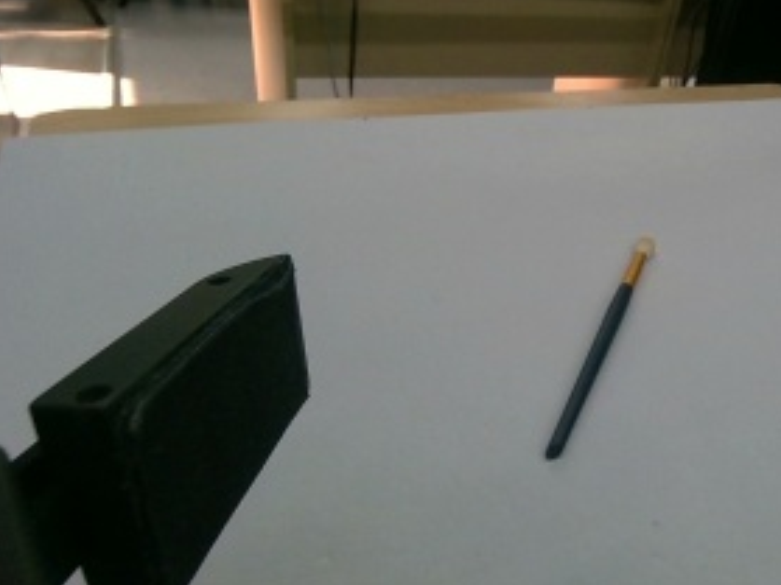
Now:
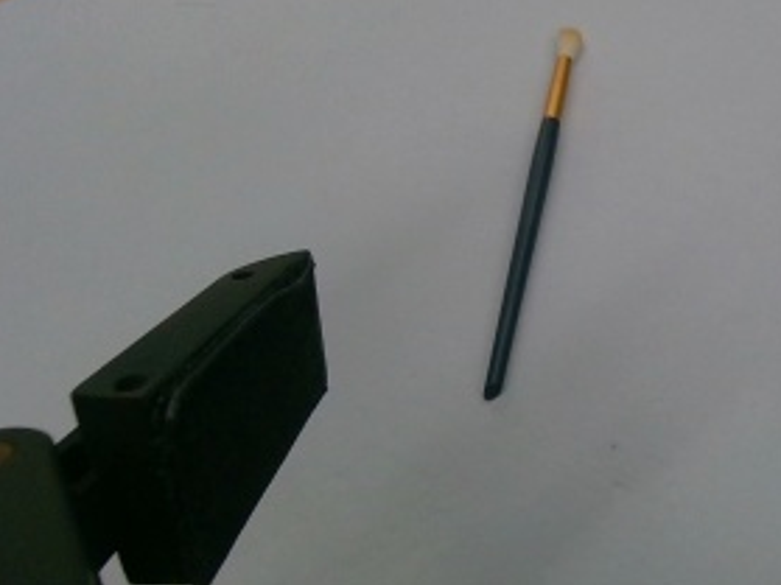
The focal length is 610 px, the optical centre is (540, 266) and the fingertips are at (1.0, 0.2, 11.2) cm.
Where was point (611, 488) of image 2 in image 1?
[649, 557]
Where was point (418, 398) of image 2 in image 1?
[485, 443]
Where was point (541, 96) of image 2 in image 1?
[620, 272]
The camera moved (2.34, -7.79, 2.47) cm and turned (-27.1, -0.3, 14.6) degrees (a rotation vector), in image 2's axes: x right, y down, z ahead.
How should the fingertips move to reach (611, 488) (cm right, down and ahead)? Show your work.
In image 1: (649, 557)
Lens distortion: small
With the camera's turn undone = (649, 557) rotated by (27.1, 0.3, -14.6) degrees = (671, 219)
Parallax in y = 219 - 488 = -269 px
Pixels from centre = 219 - 266 = -47 px
Depth = (focal length * move down - pixels from centre * move ahead) / parallax = (610 * (-7.79) - (-47) * 2.47) / (-269) = (-4751.9 - (-116.09)) / (-269) = -4635.81 / (-269) = 17.2 cm
Right of the camera = (x - centre x) * depth / focal length = (611 - 540) * 17.2 / 610 = 2.0 cm
Down from the camera = (y - centre y) * depth / focal length = (488 - 266) * 17.2 / 610 = 6.3 cm
From the fingertips = (right, down, depth) - fingertips = (2.0, 6.3, 17.2) - (1.0, 0.2, 11.2) = (1.0, 6.1, 6.0) cm
Between the fingers? no
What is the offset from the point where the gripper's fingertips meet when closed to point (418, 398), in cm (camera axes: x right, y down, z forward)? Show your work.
In image 1: (485, 443)
Lens distortion: small
With the camera's turn undone = (485, 443) rotated by (27.1, 0.3, -14.6) degrees = (498, 159)
Parallax in y = 159 - 398 = -239 px
Pixels from centre = 159 - 266 = -107 px
Depth = (focal length * move down - pixels from centre * move ahead) / parallax = (610 * (-7.79) - (-107) * 2.47) / (-239) = (-4751.9 - (-264.29)) / (-239) = -4487.61 / (-239) = 18.8 cm
Right of the camera = (x - centre x) * depth / focal length = (418 - 540) * 18.8 / 610 = -3.8 cm
Down from the camera = (y - centre y) * depth / focal length = (398 - 266) * 18.8 / 610 = 4.1 cm
From the fingertips = (right, down, depth) - fingertips = (-3.8, 4.1, 18.8) - (1.0, 0.2, 11.2) = (-4.8, 3.9, 7.6) cm
Between the fingers? no
